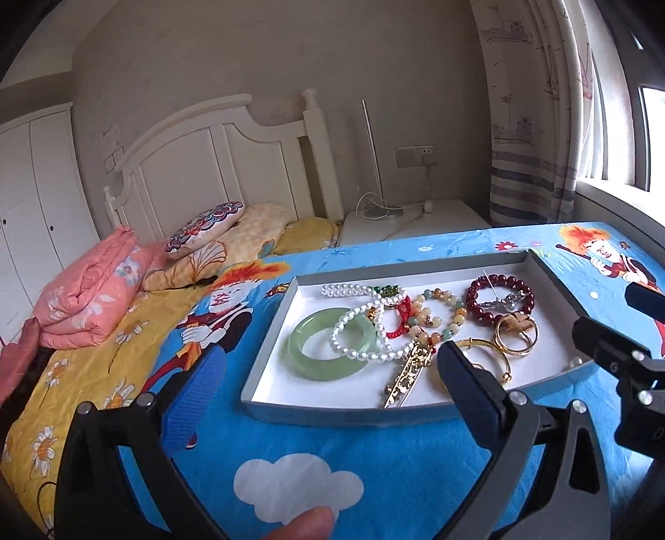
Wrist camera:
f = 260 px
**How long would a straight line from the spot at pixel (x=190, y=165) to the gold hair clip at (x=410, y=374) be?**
about 51.4 in

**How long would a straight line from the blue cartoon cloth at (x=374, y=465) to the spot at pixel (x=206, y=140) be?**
about 50.5 in

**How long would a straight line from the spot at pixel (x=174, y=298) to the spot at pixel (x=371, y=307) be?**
about 30.6 in

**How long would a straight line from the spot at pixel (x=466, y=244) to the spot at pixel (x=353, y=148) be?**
about 31.2 in

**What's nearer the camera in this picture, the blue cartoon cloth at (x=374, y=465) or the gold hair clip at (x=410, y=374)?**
the blue cartoon cloth

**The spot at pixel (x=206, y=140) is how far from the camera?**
about 38.4 in

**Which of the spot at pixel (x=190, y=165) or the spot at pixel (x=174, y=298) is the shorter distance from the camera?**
the spot at pixel (x=174, y=298)

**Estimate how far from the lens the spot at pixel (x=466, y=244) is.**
about 13.6 in

